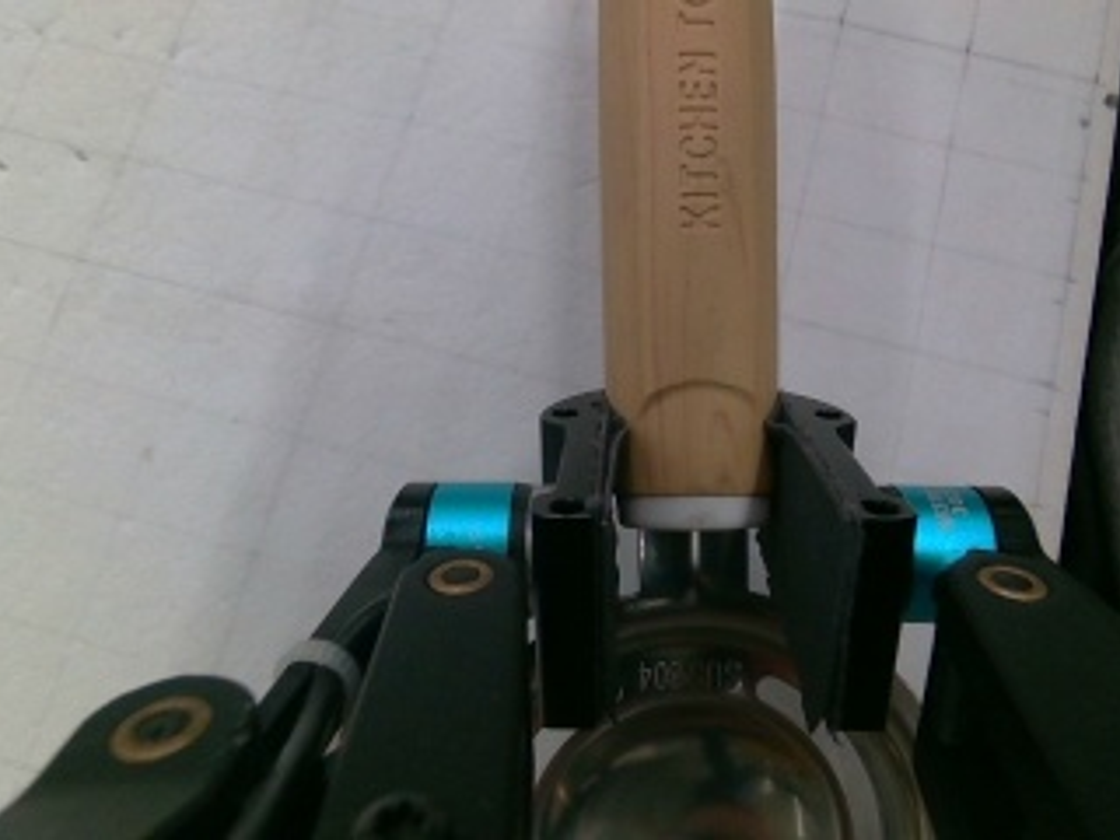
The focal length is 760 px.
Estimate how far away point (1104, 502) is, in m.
0.18
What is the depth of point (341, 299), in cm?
13.0
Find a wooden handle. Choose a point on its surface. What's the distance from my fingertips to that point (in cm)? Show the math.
Where the fingertips would meet: pixel (680, 469), depth ≈ 11.4 cm
Wooden handle: pixel (684, 47), depth ≈ 9.3 cm
Forward = object depth - fingertip depth = 9.3 - 11.4 = -2.1 cm
Right of the fingertips ≈ -0.1 cm
Down from the fingertips ≈ -5.3 cm
Straight-line distance = √(forward² + right² + down²) = √((-2.1)² + (-0.1)² + (-5.3)²) = 5.7 cm
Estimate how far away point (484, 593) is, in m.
0.07
